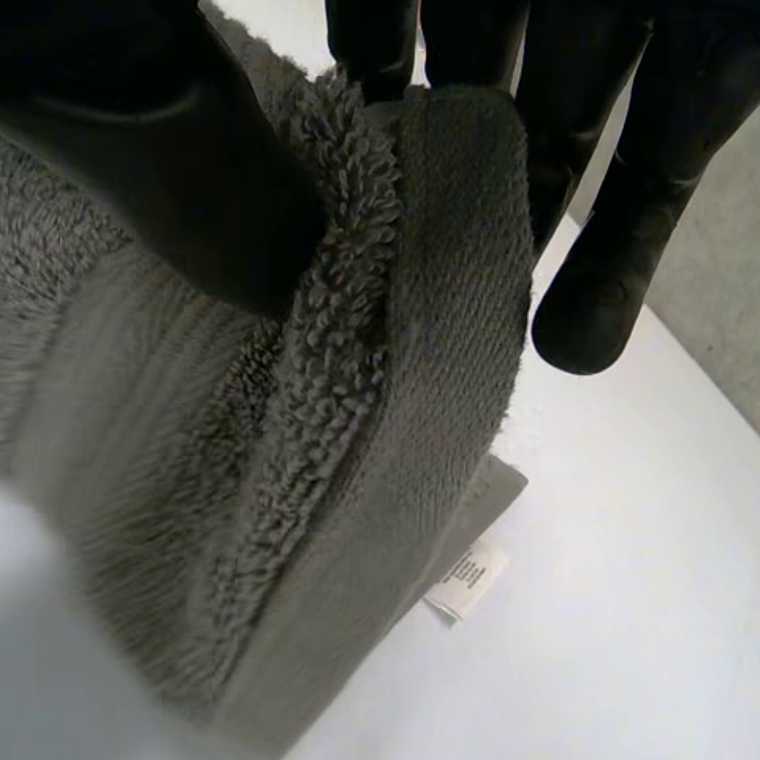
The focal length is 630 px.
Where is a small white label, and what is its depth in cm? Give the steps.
Pixel: (469, 585)
Edge pixels: (453, 567), (484, 596)
Size in the image = √((484 - 453)² + (596 - 567)²) = 42 px
Actual size ≈ 1.8 cm
Depth = focal length · actual size / size in the image = 630 · 1.8 / 42 = 27.0 cm
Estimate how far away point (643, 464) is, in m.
0.420
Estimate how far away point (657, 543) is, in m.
0.371
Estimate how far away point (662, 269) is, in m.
0.619
